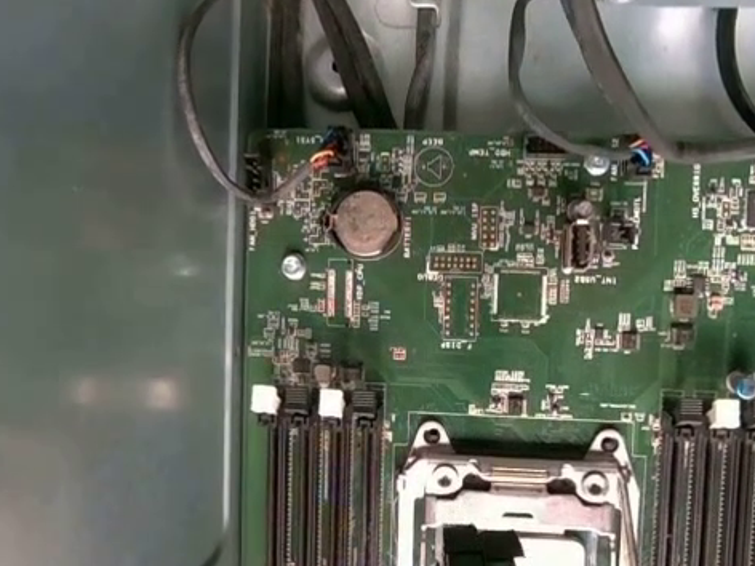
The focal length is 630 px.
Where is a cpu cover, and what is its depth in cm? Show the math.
Location: (515, 480)
Edges: (395, 515), (635, 528)
Size in pixels = √((635 − 395)² + (528 − 515)²) = 240 px
Actual size ≈ 7.5 cm
Distance = focal length × actual size ÷ size in pixels = 630 × 7.5 ÷ 240 = 19.7 cm
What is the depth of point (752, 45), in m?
0.203
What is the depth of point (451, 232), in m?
0.200
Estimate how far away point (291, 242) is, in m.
0.204
